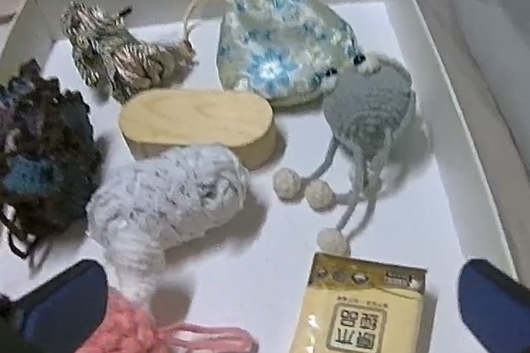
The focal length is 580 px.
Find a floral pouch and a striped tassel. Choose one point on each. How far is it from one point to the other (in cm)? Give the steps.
Floral pouch: at (283, 54), depth ~ 34.8 cm
Striped tassel: at (112, 50), depth ~ 35.6 cm
Gap in the image plane ~ 10.9 cm
Depth gap = 35.6 - 34.8 = 0.8 cm
Straight-line distance = sqrt(gap in the image plane**2 + depth gap**2) = sqrt(10.9**2 + 0.8**2) = 10.9 cm
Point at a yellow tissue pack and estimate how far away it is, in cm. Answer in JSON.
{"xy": [357, 349], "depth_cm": 22.8}
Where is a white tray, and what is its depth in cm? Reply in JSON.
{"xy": [456, 130], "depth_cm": 28.9}
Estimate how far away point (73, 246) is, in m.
0.300
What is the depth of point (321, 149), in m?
0.333
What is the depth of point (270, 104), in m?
0.347
